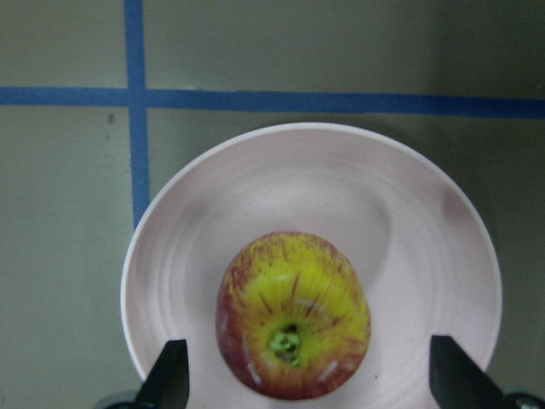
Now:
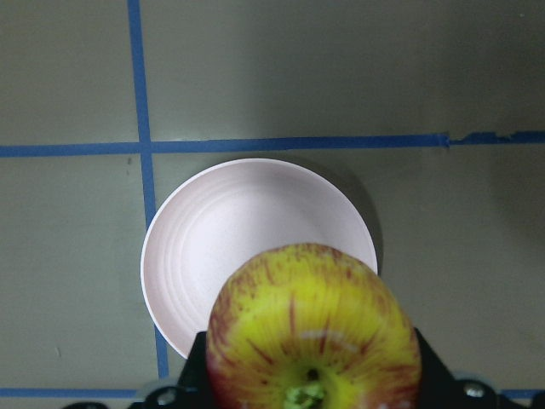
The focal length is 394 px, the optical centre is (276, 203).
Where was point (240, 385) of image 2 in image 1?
moved
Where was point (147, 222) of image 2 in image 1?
[136, 216]
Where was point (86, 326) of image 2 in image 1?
[40, 362]
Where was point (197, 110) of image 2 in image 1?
[223, 41]
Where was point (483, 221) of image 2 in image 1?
out of view
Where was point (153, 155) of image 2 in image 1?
[149, 111]
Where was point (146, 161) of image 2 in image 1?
[137, 119]
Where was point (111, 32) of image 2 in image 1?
out of view
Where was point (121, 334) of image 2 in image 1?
[90, 376]
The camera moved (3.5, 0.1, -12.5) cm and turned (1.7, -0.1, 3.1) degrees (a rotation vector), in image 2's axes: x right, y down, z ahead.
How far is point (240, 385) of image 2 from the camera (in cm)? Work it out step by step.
Same point in image 1: it moved, so can't triangulate
Depth by eye: about 11.8 cm
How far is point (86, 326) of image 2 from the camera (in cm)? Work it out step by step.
Same point in image 1: (40, 362)
Lens distortion: small
Without the rotation = (40, 362) rotated by (-1.7, 0.1, -3.1) degrees = (47, 388)
Disparity in y = 388 - 326 = 62 px
Pixels from centre = 388 - 203 = 185 px
Depth = (focal length * move down - pixels from centre * move ahead) / disparity = (394 * 0.1 - 185 * (-12.5)) / 62 = (39.4 - (-2312.5)) / 62 = 2351.9 / 62 = 37.9 cm
